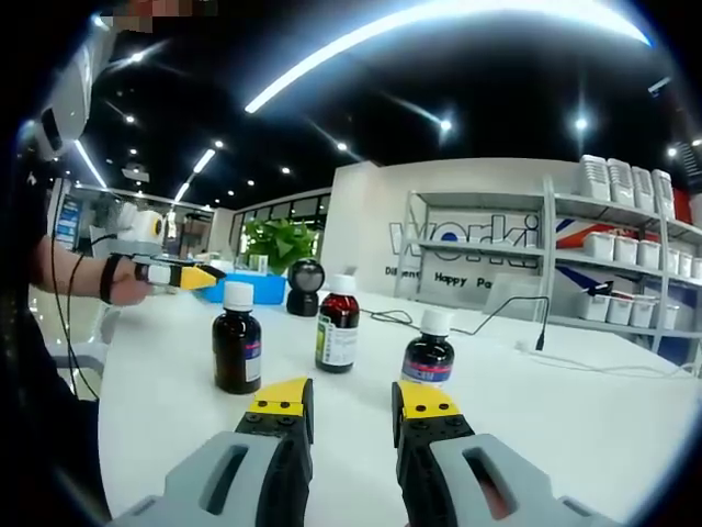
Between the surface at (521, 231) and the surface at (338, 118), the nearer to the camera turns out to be the surface at (521, 231).
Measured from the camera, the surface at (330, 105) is 2.29 m away.
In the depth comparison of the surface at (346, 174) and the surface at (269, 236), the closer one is the surface at (269, 236).
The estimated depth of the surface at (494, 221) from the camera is 2.34 m.
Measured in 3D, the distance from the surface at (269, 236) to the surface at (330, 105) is 2.36 m.
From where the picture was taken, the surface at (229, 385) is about 0.16 m away.
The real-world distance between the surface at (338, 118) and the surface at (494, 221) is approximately 2.31 m.
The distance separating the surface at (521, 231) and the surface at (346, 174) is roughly 2.76 m.
